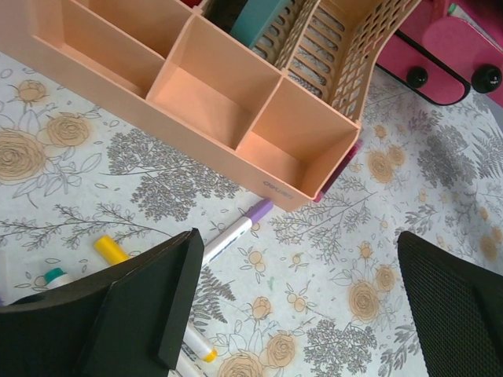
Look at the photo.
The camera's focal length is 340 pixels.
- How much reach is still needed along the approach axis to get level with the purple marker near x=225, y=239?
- The purple marker near x=225, y=239 is 73 millimetres ahead.
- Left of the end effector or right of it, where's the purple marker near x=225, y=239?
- Left, I think.
